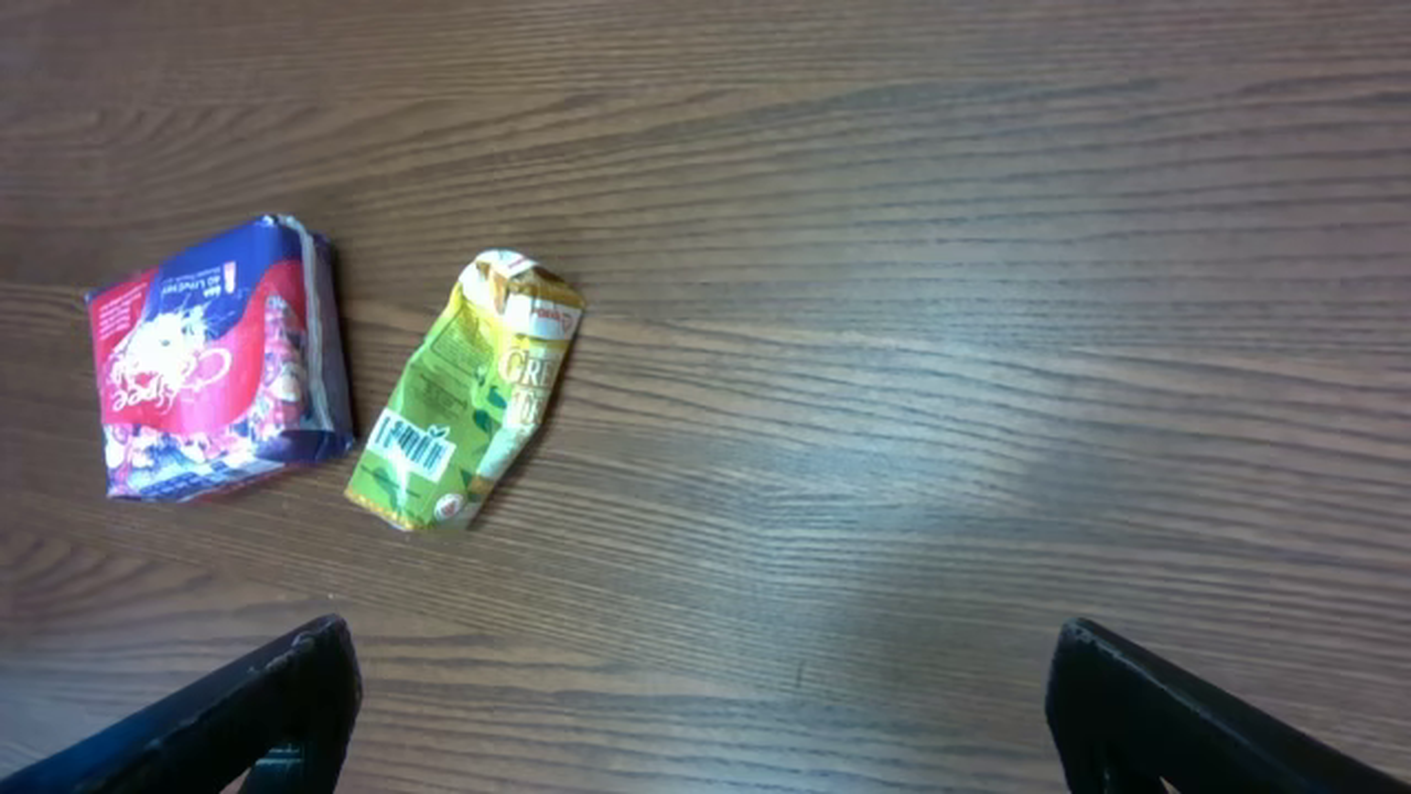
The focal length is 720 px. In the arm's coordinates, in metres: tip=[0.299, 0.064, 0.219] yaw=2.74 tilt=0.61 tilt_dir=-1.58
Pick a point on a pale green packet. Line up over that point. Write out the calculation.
Pale green packet: pixel (464, 415)
Going straight down, the gripper lands at: (833, 538)
Error right in the picture ≈ -0.165 m
Error up in the picture ≈ 0.054 m
Picture right, in the arm's axes = (cos(yaw), sin(yaw)) = (cos(2.74), sin(2.74)) = (-0.920, 0.391)
Picture up, in the arm's axes = (-sin(yaw), cos(yaw)) = (-0.391, -0.920)
Move = error right × picture right + error up × picture up = -0.165 × (-0.920, 0.391) + 0.054 × (-0.391, -0.920) = (0.131, -0.114) m
Goal = tip + move = (0.299, 0.064) + (0.131, -0.114) = (0.430, -0.050) m
Distance to move = √(0.131² + (-0.114)²) = 0.174 m
Lined up before moving (within 0.02 m)? 0.174 ≥ 0.02, so no
